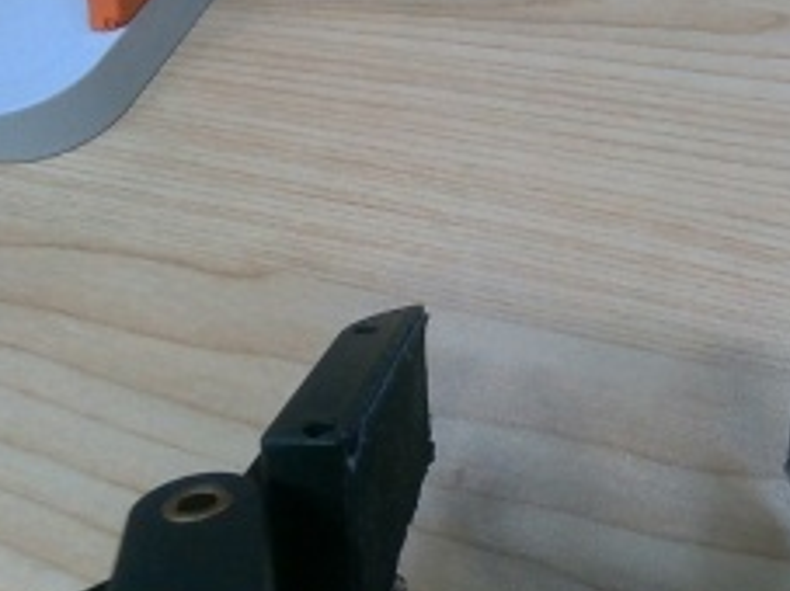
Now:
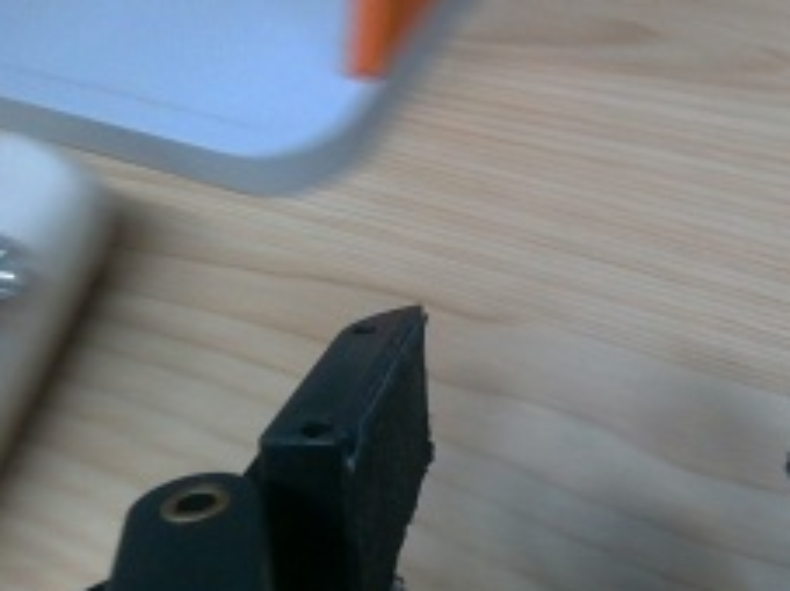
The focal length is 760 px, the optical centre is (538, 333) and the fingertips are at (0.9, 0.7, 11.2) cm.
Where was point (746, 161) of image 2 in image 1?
[528, 96]
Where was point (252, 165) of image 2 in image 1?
out of view
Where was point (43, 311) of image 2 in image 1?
out of view
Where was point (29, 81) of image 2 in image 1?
out of view
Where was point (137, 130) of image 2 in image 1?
out of view
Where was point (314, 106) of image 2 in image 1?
[54, 61]
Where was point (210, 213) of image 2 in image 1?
out of view
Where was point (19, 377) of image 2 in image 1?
out of view
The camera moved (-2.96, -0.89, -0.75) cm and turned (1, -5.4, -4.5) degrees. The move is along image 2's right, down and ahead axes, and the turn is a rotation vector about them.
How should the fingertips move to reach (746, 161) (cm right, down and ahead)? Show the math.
Match in image 1: (528, 96)
Lens distortion: small
Corrected for the turn = (528, 96) rotated by (-1, 5.4, 4.5) degrees = (618, 112)
Disparity in x = 618 - 746 = -128 px
Pixels from centre = 618 - 538 = 80 px
Depth = (focal length · move right - pixels from centre · move ahead) / disparity = (760 · (-2.96) - 80 · (-0.75)) / (-128) = (-2249.6 - (-60)) / (-128) = -2189.6 / (-128) = 17.1 cm
Right of the camera = (x - centre x) · depth / focal length = (746 - 538) · 17.1 / 760 = 4.7 cm
Down from the camera = (y - centre y) · depth / focal length = (161 - 333) · 17.1 / 760 = -3.9 cm
From the fingertips = (right, down, depth) - fingertips = (4.7, -3.9, 17.1) - (0.9, 0.7, 11.2) = (3.8, -4.6, 5.9) cm
Between the fingers? no
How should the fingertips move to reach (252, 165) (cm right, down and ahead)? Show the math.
Match in image 1: out of view, so can't triangulate
Depth ≈ 16.4 cm
Right of the camera = (x - centre x) · depth / focal length = (252 - 538) · 16.4 / 760 = -6.2 cm
Down from the camera = (y - centre y) · depth / focal length = (165 - 333) · 16.4 / 760 = -3.6 cm
From the fingertips = (right, down, depth) - fingertips = (-6.2, -3.6, 16.4) - (0.9, 0.7, 11.2) = (-7.1, -4.3, 5.2) cm
Between the fingers? no
